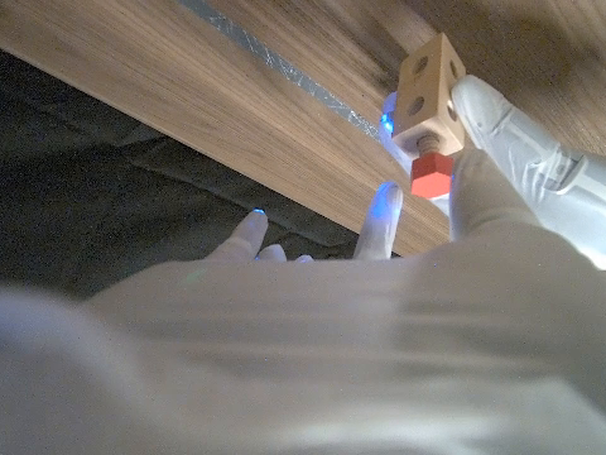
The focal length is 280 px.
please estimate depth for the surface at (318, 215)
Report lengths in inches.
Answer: 22.8
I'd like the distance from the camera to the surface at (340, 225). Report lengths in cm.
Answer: 59.9
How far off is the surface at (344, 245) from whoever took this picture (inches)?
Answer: 23.7
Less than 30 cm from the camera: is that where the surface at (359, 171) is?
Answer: nope
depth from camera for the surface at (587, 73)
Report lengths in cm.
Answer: 20.0
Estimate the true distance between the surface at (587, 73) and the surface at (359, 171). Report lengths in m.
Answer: 0.253
